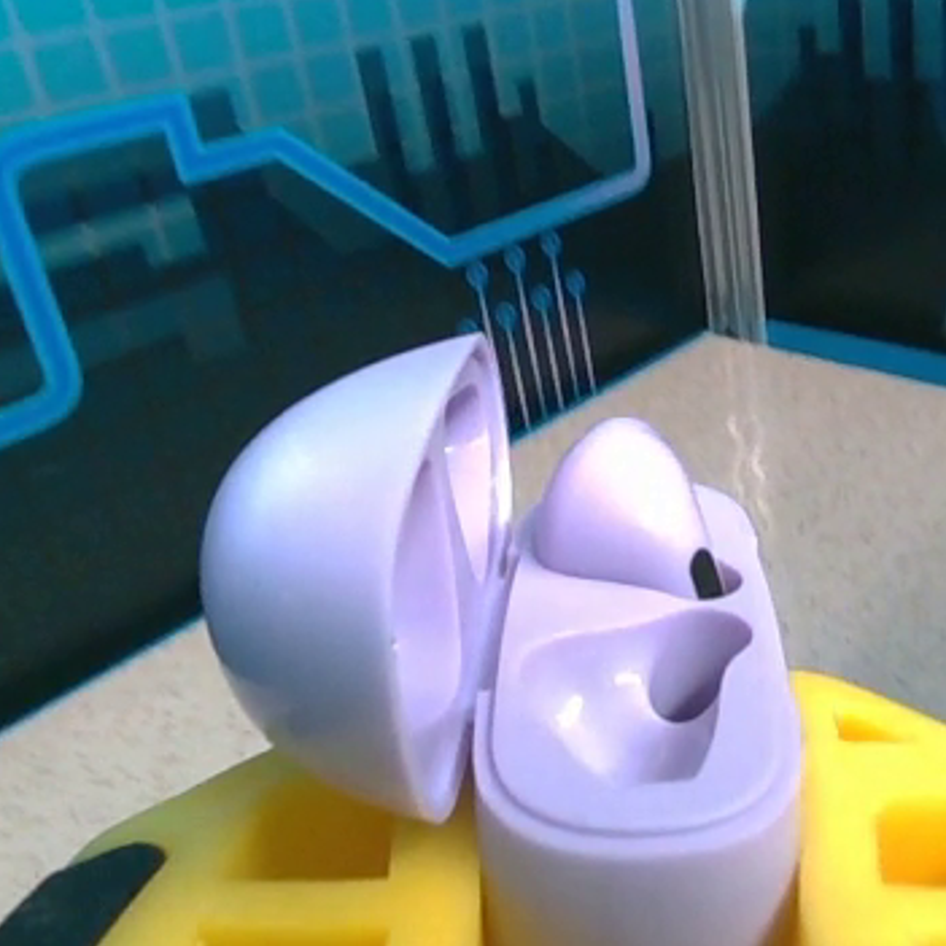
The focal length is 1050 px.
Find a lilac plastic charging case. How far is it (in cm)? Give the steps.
Pixel: (397, 629)
Opposite edges: (305, 400), (778, 928)
Span in pixels = sqrt((778 - 305)^2 + (928 - 400)^2) = 709 px
True span: about 4.2 cm
Depth = focal length * true span / span in pixels = 1050 * 4.2 / 709 = 6.2 cm
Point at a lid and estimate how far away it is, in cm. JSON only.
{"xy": [354, 540], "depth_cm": 5.7}
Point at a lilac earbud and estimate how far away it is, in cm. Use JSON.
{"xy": [618, 513], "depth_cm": 7.9}
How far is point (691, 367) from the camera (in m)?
0.87
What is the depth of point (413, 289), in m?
0.73
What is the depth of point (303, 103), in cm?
64.4
